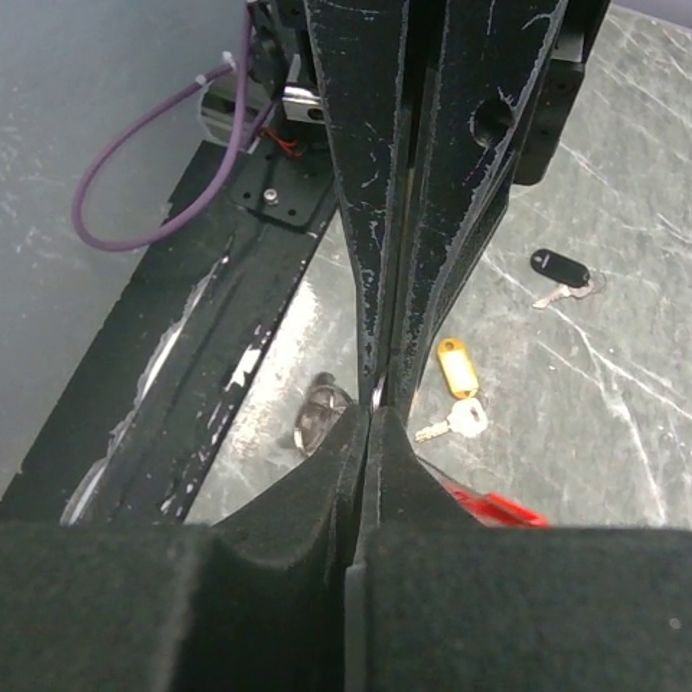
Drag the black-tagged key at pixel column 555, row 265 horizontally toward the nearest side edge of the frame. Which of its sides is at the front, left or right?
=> right
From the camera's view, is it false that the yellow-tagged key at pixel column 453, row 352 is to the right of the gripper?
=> no
